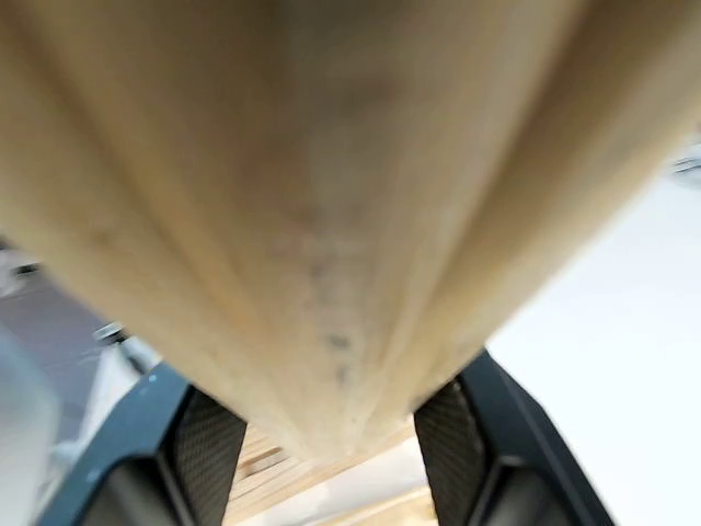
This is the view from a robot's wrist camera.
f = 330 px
<question>In this photo, does the spot at pixel (658, 400) lie less than 20cm from the point the shot was taken from? Write 1 for yes and 0 for no.</question>
<answer>0</answer>
<question>From the camera, how far is the spot at pixel (210, 81)?</question>
<answer>4cm</answer>
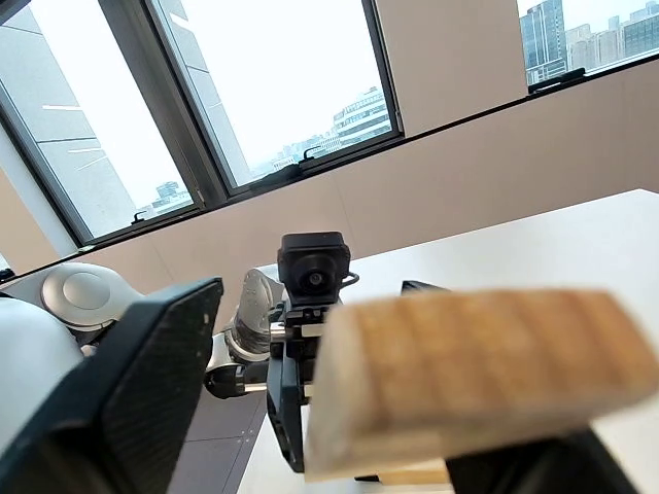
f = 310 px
<question>In this photo, does the spot at pixel (504, 273) lie less than 110cm from the point the shot was taken from? Write 1 for yes and 0 for no.</question>
<answer>1</answer>
<question>From the camera, how far is the spot at pixel (512, 232)?</question>
<answer>70cm</answer>
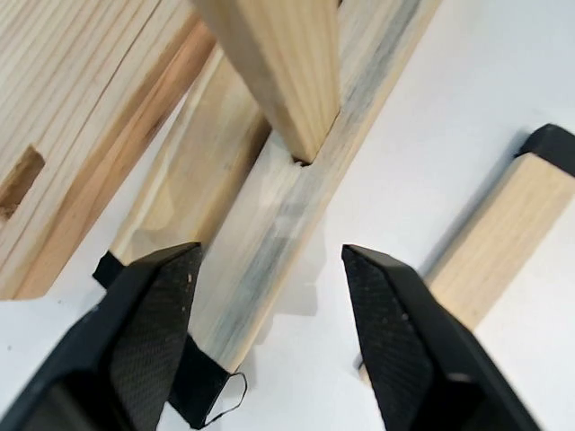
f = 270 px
<question>In this photo, does the spot at pixel (567, 345) lie less than 9cm from the point the shot was taken from? Write 1 for yes and 0 for no.</question>
<answer>0</answer>
<question>From the camera, how far is the spot at pixel (135, 45)?</question>
<answer>12cm</answer>
